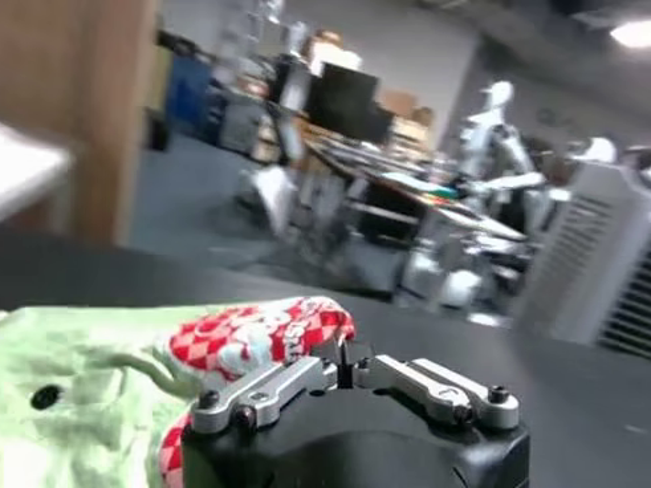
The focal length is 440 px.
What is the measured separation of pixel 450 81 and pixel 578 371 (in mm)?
7240

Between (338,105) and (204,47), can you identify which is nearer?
(338,105)

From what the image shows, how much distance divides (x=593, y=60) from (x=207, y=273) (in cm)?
777.5

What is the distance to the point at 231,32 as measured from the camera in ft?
22.84

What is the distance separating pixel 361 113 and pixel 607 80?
6.25 m

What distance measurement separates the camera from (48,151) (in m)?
0.90

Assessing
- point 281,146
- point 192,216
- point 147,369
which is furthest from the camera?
point 281,146

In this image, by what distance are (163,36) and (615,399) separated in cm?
788.9

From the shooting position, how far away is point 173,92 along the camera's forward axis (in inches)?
271.54

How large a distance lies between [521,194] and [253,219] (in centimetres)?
199.4

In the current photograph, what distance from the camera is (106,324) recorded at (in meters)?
0.36

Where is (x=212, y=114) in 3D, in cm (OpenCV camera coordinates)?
(-170.9, -195.5, 658.6)

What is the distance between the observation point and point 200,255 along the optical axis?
258.4cm

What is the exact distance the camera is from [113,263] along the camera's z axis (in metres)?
0.53

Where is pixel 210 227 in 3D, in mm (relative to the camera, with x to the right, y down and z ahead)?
(-815, -117, 3073)

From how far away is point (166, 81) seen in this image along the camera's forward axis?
22.369 feet

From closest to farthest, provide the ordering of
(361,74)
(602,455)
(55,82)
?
(602,455) → (55,82) → (361,74)

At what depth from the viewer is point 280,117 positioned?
3623mm

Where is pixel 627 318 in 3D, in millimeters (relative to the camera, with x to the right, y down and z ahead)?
(870, 215, 1248)

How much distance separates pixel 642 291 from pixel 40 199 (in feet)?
5.28

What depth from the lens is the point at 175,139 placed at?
5.73 metres

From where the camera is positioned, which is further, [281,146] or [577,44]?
[577,44]

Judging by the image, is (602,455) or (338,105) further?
(338,105)
